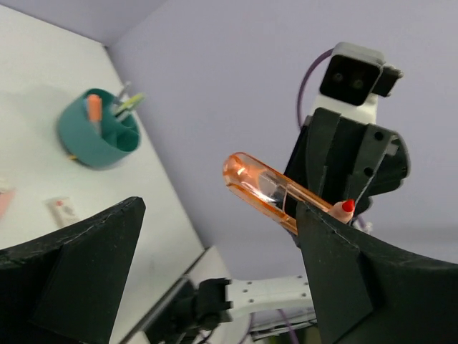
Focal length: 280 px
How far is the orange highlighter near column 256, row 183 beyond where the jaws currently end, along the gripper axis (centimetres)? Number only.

2.0

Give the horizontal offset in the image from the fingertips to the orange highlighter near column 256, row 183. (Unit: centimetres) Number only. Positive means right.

2.2

